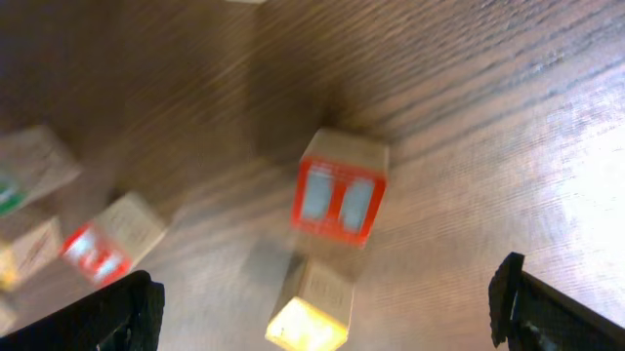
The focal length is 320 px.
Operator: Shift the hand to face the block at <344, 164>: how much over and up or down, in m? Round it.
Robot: right: 0.01 m / up: 0.03 m
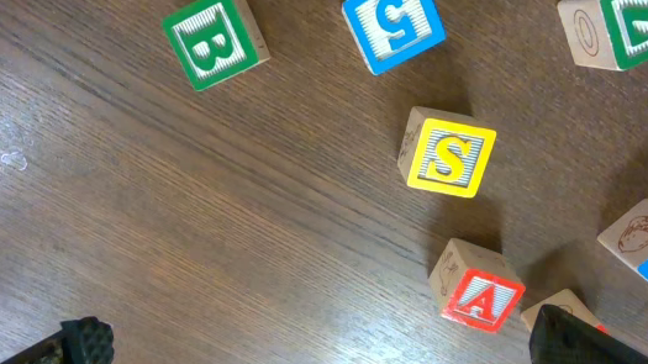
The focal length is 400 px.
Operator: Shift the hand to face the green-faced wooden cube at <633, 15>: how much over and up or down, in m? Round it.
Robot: right: 0.12 m / up: 0.07 m
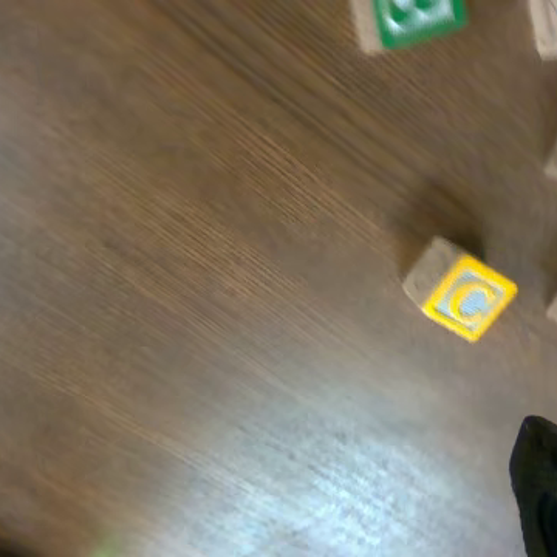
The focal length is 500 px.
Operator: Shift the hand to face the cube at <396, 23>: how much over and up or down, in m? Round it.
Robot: right: 0.06 m / up: 0.08 m
